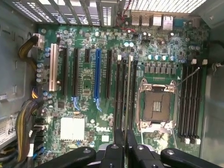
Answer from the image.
Query: How much distance separates the camera from the CPU socket at [156, 104] in cm? Just the number.
Result: 33
Query: From this vantage point, how far off is the green board at [113, 36] in cm? Just the number.
Result: 32
Query: Need depth of the surface at [23, 142] from the camera. Give it in cm. Just the number.
Result: 25
Query: Hey, which is nearer the camera, the surface at [220, 152] or the surface at [186, 86]?
Result: surface at [220, 152]
Query: I want to know how far the surface at [175, 120] is from the camera. Give it in cm. Just the number.
Result: 33
Query: Of the surface at [129, 42] and the surface at [220, 20], is the latter farther from the camera? (Y/N)
Result: N
